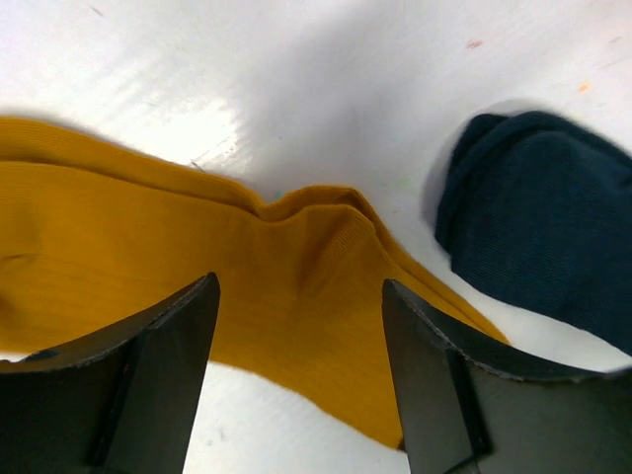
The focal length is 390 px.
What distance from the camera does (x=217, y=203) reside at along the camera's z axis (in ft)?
0.522

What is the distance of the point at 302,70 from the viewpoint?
155mm

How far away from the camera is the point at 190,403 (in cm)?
11.8

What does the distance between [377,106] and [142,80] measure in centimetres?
9.5

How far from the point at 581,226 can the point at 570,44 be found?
79mm

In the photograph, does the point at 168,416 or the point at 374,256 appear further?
the point at 374,256

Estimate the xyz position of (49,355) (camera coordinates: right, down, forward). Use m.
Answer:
(-0.052, 0.022, 0.074)

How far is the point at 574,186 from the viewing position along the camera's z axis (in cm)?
16.5

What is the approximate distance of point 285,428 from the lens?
0.659ft

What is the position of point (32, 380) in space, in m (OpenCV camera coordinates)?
(-0.039, 0.019, 0.053)

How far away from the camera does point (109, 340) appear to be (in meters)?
0.084

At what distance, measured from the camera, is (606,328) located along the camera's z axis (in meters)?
0.194

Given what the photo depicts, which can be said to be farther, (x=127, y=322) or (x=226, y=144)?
(x=226, y=144)

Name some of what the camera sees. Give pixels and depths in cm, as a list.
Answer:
- navy sock (543, 227): 17.2 cm
- mustard sock (197, 267): 16.4 cm

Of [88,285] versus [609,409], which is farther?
[88,285]

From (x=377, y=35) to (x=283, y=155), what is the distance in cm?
6.1

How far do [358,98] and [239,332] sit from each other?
11.4cm

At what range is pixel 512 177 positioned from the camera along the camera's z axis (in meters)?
0.157
